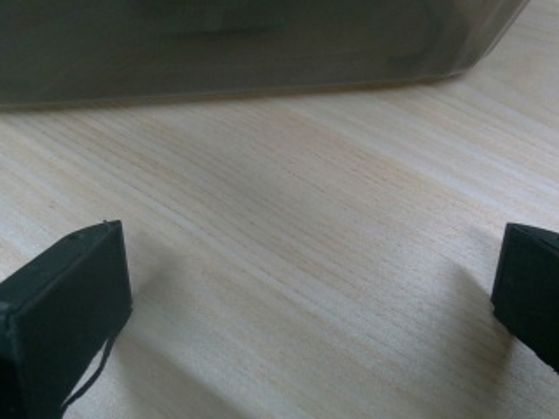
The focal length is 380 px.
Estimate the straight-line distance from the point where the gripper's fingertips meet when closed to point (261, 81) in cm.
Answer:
5.1

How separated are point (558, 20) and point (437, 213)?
10.6 centimetres

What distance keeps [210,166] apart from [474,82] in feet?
0.317

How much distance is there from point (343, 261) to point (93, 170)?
0.265 feet

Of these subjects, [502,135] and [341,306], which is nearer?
[341,306]

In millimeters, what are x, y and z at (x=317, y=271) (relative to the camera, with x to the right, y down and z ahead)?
(10, 17, 102)

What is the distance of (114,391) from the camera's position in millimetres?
89

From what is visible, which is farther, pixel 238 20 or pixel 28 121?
pixel 28 121

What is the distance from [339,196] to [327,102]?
3.7cm

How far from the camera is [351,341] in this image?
0.309 feet

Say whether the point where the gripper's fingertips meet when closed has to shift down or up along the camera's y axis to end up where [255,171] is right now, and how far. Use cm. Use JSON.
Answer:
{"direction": "up", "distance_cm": 1.8}

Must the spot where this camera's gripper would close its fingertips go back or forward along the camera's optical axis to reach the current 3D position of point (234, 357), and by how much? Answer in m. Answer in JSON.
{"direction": "back", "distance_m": 0.020}

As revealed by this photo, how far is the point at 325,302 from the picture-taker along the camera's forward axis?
0.323 ft

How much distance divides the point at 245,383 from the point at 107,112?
0.318 ft

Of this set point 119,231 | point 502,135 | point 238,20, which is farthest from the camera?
point 502,135

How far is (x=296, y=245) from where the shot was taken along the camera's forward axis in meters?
0.106

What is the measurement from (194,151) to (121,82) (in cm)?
3.1

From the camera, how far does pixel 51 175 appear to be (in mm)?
116

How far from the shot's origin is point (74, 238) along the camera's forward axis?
74 mm

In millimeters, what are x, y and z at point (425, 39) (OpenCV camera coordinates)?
(44, -51, 114)

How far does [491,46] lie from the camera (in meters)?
0.125

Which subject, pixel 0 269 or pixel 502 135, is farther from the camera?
pixel 502 135

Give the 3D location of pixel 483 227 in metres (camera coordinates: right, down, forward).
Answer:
(0.058, 0.005, 0.108)

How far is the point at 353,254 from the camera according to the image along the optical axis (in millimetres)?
105

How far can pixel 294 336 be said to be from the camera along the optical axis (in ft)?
0.311

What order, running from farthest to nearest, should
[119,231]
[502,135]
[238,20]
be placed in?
[502,135] > [238,20] > [119,231]

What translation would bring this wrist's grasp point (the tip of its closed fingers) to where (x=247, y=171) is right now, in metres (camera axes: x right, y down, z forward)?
(-0.018, -0.018, 0.004)
